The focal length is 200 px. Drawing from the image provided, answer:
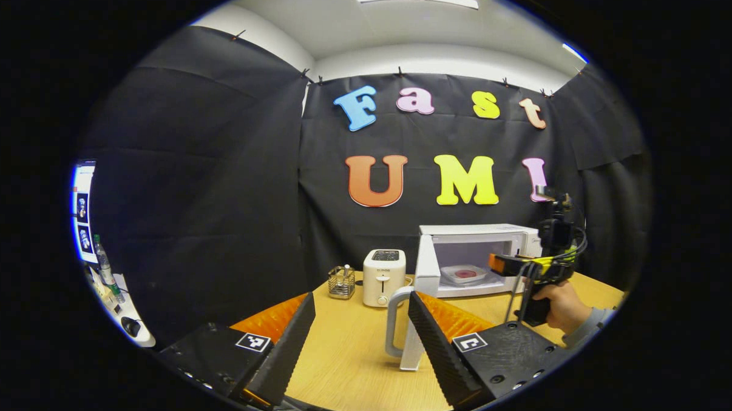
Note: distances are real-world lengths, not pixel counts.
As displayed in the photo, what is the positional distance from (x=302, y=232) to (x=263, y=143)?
53.0 centimetres

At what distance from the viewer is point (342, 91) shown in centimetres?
99.3

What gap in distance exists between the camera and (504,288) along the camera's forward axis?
42.9 cm

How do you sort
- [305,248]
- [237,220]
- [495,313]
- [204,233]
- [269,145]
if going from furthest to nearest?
[305,248], [269,145], [237,220], [204,233], [495,313]

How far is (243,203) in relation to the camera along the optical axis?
669mm

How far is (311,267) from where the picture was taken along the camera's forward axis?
970 millimetres

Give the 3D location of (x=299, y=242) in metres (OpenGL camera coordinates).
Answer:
(-0.335, -0.208, -0.922)

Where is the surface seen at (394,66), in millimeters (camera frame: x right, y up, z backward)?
(192, 1071, -985)

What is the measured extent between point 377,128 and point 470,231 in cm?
77.5

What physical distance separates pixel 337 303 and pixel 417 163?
787 millimetres

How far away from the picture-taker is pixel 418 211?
91.1 cm

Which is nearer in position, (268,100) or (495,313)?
(495,313)

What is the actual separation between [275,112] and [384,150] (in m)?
0.60

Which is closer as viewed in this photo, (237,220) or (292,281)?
(237,220)

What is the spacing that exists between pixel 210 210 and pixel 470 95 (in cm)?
145.1

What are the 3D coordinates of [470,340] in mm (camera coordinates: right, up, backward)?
(47, -69, -57)

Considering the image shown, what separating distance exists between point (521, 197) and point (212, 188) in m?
1.39

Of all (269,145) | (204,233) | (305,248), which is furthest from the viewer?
(305,248)

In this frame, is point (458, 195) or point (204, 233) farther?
point (458, 195)

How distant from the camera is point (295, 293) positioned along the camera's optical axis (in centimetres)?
85.2

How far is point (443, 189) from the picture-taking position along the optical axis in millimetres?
898

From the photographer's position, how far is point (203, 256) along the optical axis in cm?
49.3

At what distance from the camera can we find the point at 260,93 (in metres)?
0.69
